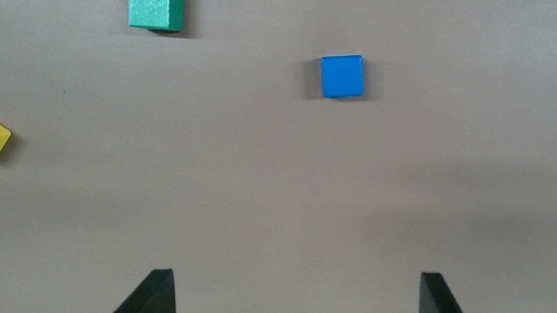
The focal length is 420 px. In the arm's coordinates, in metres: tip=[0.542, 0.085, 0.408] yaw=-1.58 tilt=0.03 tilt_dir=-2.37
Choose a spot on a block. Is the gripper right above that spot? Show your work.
Block: pixel (155, 7)
Spot straight below the gripper: (313, 134)
Offset right in the picture ≈ -0.182 m
Offset up in the picture ≈ 0.162 m
Picture right, in the arm's axes = (cos(yaw), sin(yaw)) = (cos(-1.58), sin(-1.58)) = (-0.009, -1.000)
Picture up, in the arm's axes = (-sin(yaw), cos(yaw)) = (1.000, -0.009)
Move = offset right · picture right + offset up · picture up = -0.182 · (-0.009, -1.000) + 0.162 · (1.000, -0.009) = (0.164, 0.181) m
New position = tip + move = (0.542, 0.085) + (0.164, 0.181) = (0.706, 0.266) m
Length of the move = √(0.164² + 0.181²) = 0.244 m
Lined up (within 0.02 m)? 0.244 ≥ 0.02, so no
